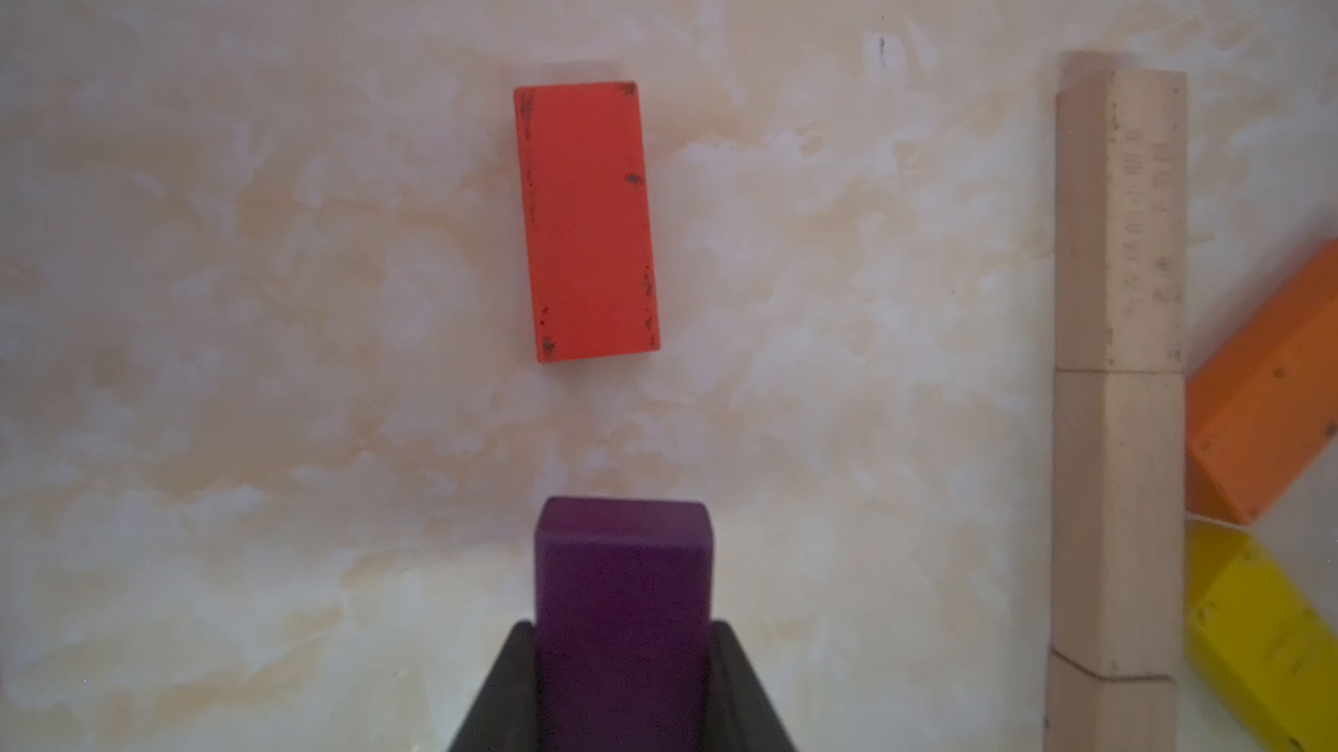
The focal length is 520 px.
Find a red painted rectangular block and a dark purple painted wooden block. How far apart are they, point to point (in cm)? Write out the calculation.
Red painted rectangular block: at (585, 221), depth ≈ 12.2 cm
Dark purple painted wooden block: at (623, 575), depth ≈ 8.1 cm
Gap in the image plane ≈ 6.3 cm
Depth gap = 12.2 − 8.1 = 4.1 cm
Straight-line distance = √(gap in the image plane² + depth gap²) = √(6.3² + 4.1²) = 7.5 cm
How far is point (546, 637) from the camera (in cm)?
8.2
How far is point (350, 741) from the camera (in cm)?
13.0
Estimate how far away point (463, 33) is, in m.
0.133
